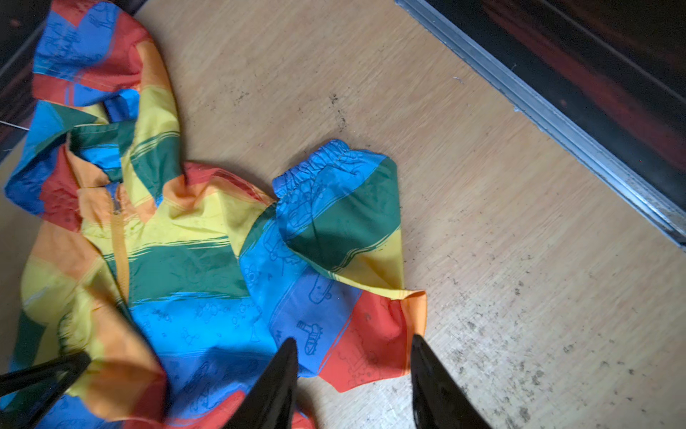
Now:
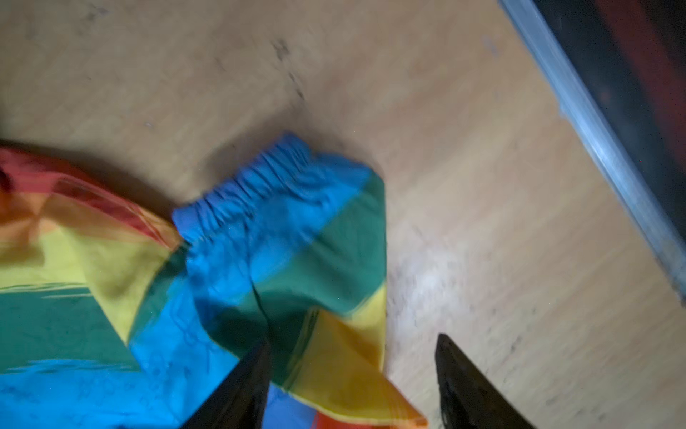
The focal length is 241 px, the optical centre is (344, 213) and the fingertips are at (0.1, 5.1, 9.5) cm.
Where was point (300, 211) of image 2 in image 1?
[342, 177]
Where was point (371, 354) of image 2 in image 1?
[393, 282]
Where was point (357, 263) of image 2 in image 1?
[379, 211]
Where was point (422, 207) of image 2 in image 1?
[424, 180]
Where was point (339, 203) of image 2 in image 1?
[366, 173]
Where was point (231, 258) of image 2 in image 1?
[301, 203]
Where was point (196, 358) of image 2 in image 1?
[276, 267]
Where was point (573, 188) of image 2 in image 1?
[539, 157]
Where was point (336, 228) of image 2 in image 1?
[364, 189]
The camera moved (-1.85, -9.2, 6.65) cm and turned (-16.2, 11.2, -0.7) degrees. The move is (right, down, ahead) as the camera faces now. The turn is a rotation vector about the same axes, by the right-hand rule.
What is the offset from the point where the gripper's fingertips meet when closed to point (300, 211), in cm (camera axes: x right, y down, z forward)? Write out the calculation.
In image 1: (342, 177)
Lens distortion: small
With the camera's turn undone = (342, 177) rotated by (16.2, -11.2, 0.7) degrees = (292, 100)
Shift in y = 100 - 211 = -111 px
Pixels from centre = 100 - 213 = -113 px
Depth = (focal length * move down - pixels from centre * move ahead) / shift = (241 * (-9.2) - (-113) * 6.65) / (-111) = (-2217.2 - (-751.45)) / (-111) = -1465.75 / (-111) = 13.2 cm
Right of the camera = (x - centre x) * depth / focal length = (300 - 344) * 13.2 / 241 = -2.4 cm
Down from the camera = (y - centre y) * depth / focal length = (211 - 213) * 13.2 / 241 = -0.1 cm
Offset = (right, down, depth) - fingertips = (-2.4, -0.1, 13.2) - (0.1, 5.1, 9.5) = (-2.5, -5.2, 3.7) cm
Between the fingers? no
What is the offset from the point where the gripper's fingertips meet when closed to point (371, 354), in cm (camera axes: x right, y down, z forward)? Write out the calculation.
In image 1: (393, 282)
Lens distortion: small
With the camera's turn undone = (393, 282) rotated by (16.2, -11.2, 0.7) degrees = (344, 212)
Shift in y = 212 - 354 = -142 px
Pixels from centre = 212 - 213 = -1 px
Depth = (focal length * move down - pixels from centre * move ahead) / shift = (241 * (-9.2) - (-1) * 6.65) / (-142) = (-2217.2 - (-6.65)) / (-142) = -2210.55 / (-142) = 15.6 cm
Right of the camera ~ 1.7 cm
Down from the camera ~ 8.5 cm
Offset = (right, down, depth) - fingertips = (1.7, 8.5, 15.6) - (0.1, 5.1, 9.5) = (1.6, 3.4, 6.1) cm
Between the fingers? no
